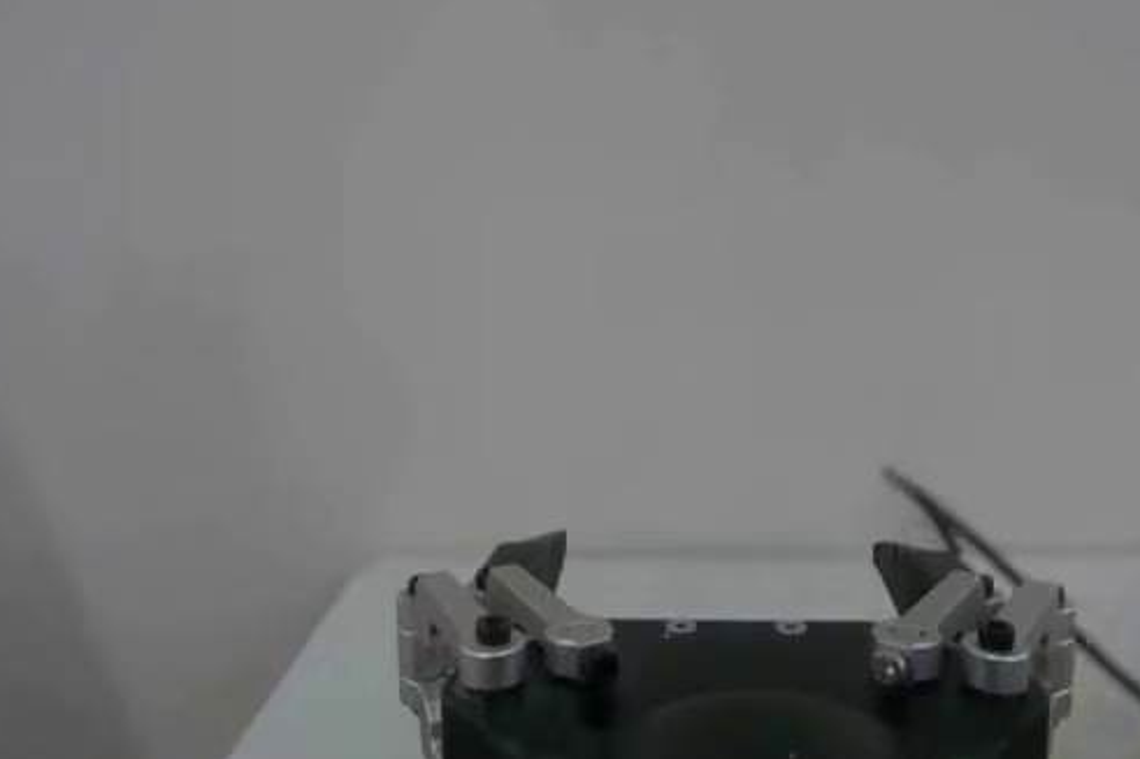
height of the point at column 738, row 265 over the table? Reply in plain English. Its height is 209 millimetres.
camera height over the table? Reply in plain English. The camera is at 297 millimetres.
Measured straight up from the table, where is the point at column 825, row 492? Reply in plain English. Its height is 37 millimetres.
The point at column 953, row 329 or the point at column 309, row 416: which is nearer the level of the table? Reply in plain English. It's the point at column 309, row 416.
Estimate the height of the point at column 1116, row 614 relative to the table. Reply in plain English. Its height is 0 millimetres.
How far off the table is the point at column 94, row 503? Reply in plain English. Its height is 35 millimetres.
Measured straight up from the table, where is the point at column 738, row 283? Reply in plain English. It's 197 millimetres up.
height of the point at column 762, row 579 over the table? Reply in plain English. Its height is 0 millimetres.
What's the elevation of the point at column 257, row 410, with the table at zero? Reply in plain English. Its height is 105 millimetres.
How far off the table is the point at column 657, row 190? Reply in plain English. Its height is 258 millimetres.
